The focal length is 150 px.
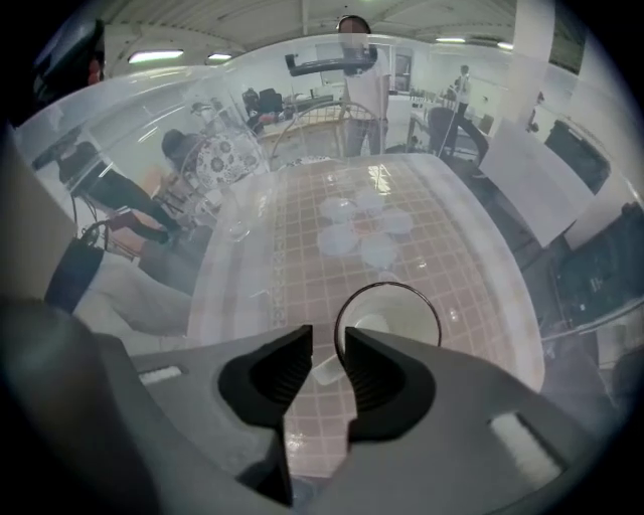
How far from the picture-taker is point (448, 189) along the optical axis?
0.945 ft

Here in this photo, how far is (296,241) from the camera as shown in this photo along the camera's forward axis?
0.891ft

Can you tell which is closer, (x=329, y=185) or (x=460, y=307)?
(x=460, y=307)

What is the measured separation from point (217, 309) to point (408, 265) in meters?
0.329

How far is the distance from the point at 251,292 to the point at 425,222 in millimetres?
336

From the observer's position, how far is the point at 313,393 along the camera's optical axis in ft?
0.507

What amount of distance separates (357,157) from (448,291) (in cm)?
38.9

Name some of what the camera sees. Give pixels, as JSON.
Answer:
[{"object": "clear wall", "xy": [122, 132]}, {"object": "cup", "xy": [387, 323]}]

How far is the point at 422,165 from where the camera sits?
33.8 cm

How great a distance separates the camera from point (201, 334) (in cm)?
20.4

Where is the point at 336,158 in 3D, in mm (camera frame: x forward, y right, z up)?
(387, 30, 267)

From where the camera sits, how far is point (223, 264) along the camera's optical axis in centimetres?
27.0

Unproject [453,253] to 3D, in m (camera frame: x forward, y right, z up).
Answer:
(0.218, 0.220, -0.001)

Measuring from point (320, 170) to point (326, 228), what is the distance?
0.200 meters

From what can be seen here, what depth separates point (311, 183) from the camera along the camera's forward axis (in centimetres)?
35.0

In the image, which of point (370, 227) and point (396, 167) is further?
point (396, 167)

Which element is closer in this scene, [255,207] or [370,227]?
[370,227]

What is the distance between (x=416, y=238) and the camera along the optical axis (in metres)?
0.242
